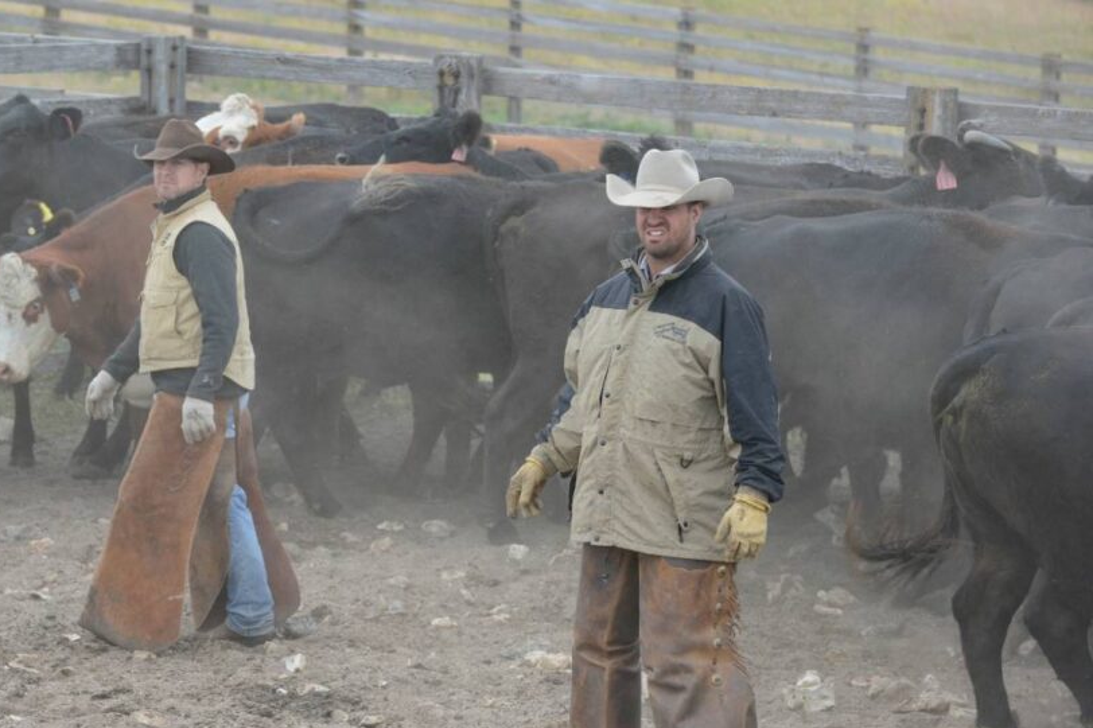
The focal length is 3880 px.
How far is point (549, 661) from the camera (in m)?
15.039
